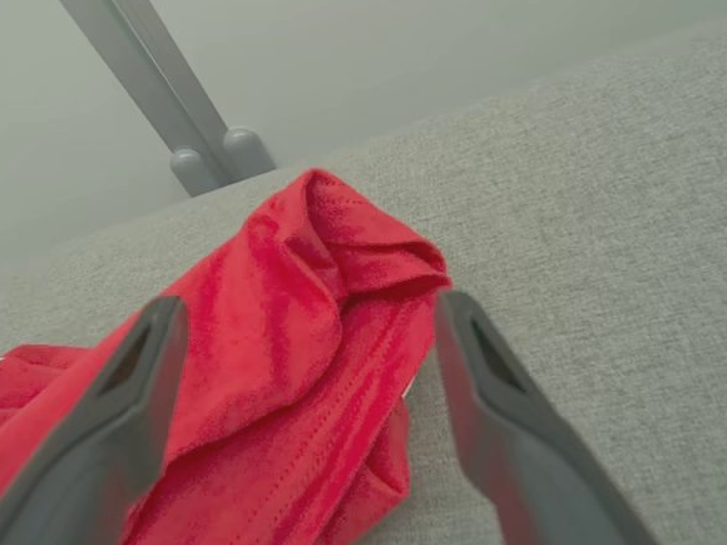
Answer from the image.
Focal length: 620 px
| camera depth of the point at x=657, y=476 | 17.4 centimetres |
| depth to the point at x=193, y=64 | 59.2 centimetres |
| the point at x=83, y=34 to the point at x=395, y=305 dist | 52.2 centimetres |
